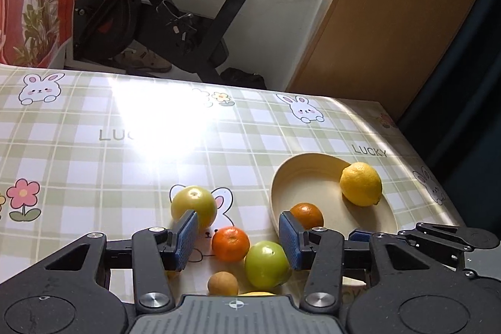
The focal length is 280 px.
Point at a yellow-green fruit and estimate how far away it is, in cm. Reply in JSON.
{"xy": [193, 197], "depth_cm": 25.6}
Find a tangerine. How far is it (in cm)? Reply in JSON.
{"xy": [231, 243], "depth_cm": 25.0}
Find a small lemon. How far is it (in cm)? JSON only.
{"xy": [360, 184], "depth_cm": 33.7}
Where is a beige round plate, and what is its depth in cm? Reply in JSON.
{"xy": [308, 177], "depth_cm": 37.3}
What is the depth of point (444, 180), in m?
0.521
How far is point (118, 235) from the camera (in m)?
0.247
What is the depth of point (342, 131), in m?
0.494
